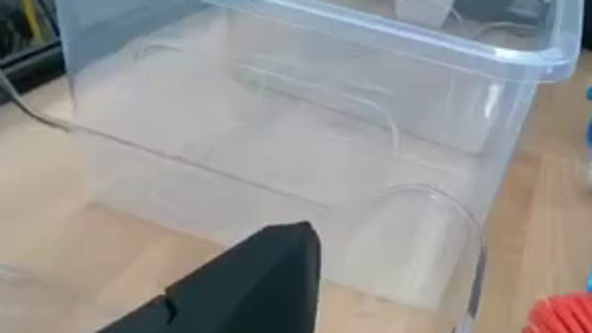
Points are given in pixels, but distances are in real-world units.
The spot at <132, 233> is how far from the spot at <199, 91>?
9.8cm.
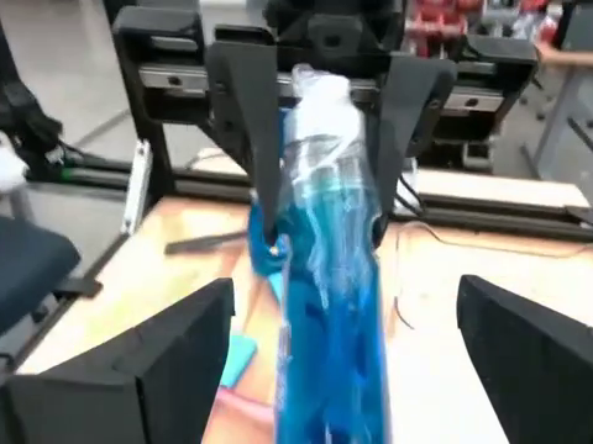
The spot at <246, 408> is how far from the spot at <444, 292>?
29.7cm.
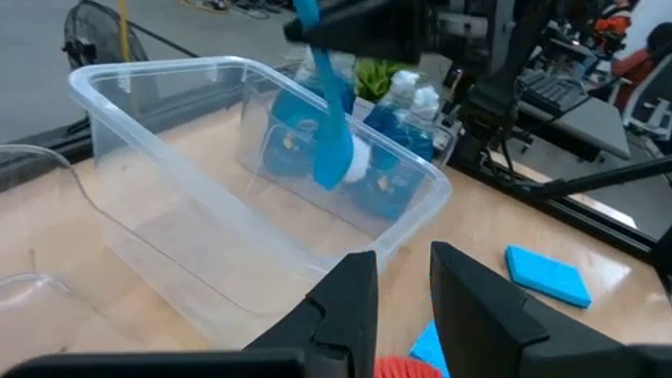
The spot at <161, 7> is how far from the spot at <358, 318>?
428.8cm.
